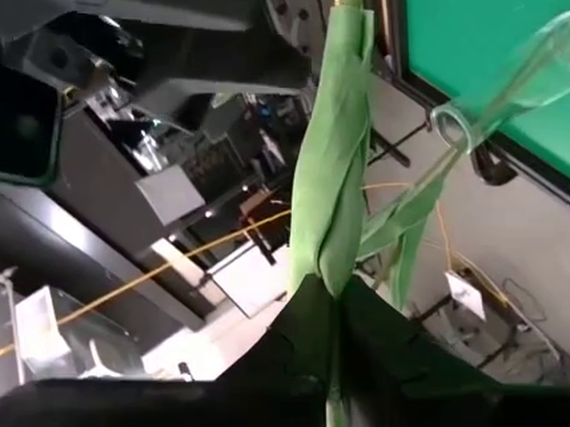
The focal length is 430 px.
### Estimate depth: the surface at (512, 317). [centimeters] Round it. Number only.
280

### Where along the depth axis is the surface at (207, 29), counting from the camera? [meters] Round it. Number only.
0.16

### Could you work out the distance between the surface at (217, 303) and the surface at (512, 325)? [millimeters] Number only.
2864

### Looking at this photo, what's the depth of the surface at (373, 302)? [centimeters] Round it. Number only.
8

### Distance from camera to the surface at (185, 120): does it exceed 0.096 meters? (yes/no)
yes

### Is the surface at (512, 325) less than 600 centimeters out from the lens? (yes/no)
yes

